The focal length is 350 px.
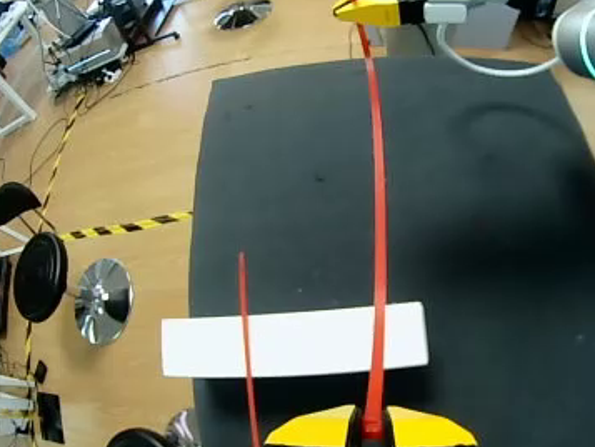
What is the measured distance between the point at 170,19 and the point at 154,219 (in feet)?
5.532

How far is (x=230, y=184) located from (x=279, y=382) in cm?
30.0

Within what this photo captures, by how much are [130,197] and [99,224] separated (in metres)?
0.218

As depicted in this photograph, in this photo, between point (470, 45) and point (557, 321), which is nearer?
point (557, 321)

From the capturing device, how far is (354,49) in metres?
1.715

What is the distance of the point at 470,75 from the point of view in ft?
1.837

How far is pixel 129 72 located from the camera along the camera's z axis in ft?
6.588

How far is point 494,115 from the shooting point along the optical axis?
518 millimetres

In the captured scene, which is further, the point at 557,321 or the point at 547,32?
the point at 547,32

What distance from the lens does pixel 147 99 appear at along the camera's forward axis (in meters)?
1.842

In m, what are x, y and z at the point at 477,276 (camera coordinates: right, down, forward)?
(0.238, 0.069, 0.424)

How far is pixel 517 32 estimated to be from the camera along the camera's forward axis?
165.6 cm

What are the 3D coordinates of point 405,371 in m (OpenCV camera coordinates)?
(0.130, 0.184, 0.396)

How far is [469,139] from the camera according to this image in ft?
1.662

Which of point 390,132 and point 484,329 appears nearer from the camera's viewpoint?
point 484,329

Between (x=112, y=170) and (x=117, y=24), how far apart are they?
3.689 ft

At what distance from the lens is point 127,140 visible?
1.736 m
